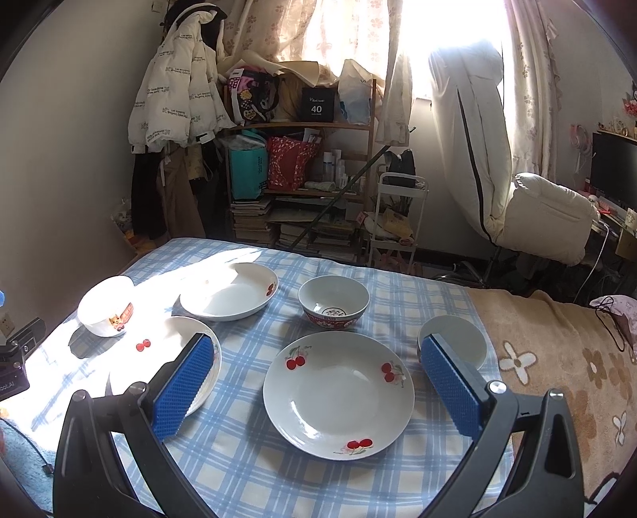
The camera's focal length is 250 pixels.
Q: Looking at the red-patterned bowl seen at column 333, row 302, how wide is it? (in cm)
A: 11.5
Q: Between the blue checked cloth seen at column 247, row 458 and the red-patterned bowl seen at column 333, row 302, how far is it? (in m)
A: 0.293
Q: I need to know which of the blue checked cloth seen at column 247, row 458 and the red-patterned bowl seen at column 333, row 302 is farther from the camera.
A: red-patterned bowl
